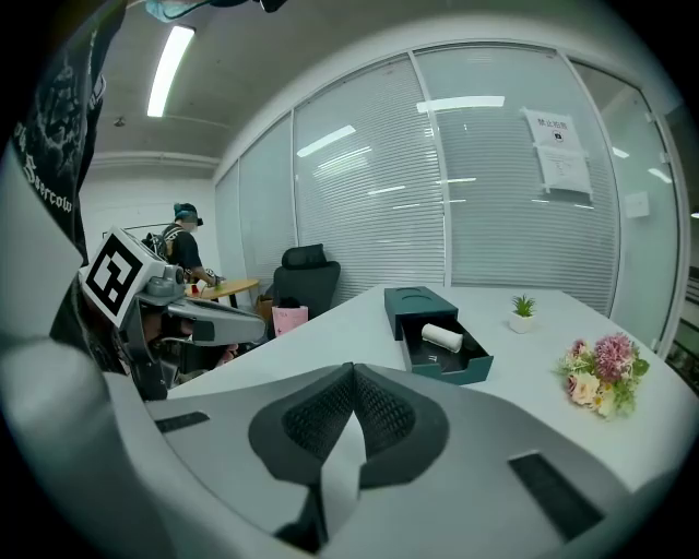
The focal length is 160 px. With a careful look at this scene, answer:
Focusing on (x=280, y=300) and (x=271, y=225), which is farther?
(x=271, y=225)

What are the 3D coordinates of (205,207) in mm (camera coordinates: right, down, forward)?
(-2661, -1369, 2284)

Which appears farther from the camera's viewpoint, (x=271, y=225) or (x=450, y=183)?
(x=271, y=225)

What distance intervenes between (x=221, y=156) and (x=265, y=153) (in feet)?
5.812

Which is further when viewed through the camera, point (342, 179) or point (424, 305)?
point (342, 179)

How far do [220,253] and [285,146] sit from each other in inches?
88.81

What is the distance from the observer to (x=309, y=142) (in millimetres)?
1115

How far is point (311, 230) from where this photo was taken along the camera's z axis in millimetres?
1269

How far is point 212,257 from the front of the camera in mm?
2498

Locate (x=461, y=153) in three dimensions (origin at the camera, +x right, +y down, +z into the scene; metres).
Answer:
(0.592, -0.697, 0.654)

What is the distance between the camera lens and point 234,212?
1952 millimetres

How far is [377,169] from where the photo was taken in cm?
91.0

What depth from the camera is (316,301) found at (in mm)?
1059

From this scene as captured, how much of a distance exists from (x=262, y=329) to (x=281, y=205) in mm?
1559

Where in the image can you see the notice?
[560,155]

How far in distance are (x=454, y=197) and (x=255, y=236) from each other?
6.378 ft

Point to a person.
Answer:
(187,239)

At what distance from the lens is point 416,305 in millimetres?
404

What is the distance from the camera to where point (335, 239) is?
45.98 inches
